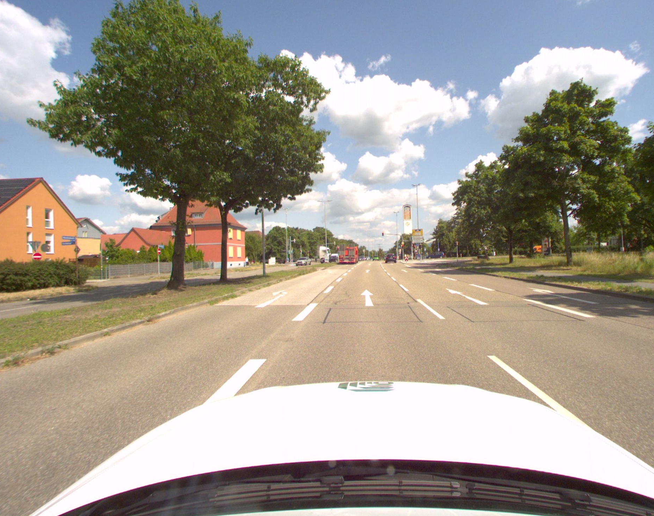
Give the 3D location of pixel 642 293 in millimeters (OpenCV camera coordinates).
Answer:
(10473, 1182, 10268)

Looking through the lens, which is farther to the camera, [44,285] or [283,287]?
[44,285]

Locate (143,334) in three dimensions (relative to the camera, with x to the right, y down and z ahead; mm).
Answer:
(-3654, 1512, 7308)

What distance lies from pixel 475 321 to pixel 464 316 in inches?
26.7

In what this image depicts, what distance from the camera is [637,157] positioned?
14243mm

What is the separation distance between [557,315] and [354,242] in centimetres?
4515

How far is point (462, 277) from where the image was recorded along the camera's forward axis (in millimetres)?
21546

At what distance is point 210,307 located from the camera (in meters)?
10.9

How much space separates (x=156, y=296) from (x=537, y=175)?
23284 millimetres

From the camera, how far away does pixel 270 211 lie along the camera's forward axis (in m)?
23.2

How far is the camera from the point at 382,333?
21.5ft

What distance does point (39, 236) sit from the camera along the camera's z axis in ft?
137

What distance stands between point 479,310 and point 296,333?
17.4ft

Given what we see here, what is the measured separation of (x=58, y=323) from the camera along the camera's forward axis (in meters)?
8.10

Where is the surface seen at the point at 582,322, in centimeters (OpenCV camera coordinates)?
(572, 142, 706)

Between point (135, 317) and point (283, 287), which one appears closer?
point (135, 317)

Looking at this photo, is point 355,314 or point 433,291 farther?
point 433,291

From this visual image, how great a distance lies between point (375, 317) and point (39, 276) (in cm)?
2152

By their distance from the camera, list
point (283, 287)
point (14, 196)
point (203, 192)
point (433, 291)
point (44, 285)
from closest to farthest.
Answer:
point (433, 291), point (203, 192), point (283, 287), point (44, 285), point (14, 196)

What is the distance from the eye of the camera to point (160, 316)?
8.99m

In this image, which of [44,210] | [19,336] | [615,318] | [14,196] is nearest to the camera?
[19,336]

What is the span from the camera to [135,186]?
571 inches

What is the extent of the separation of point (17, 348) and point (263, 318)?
4262 mm
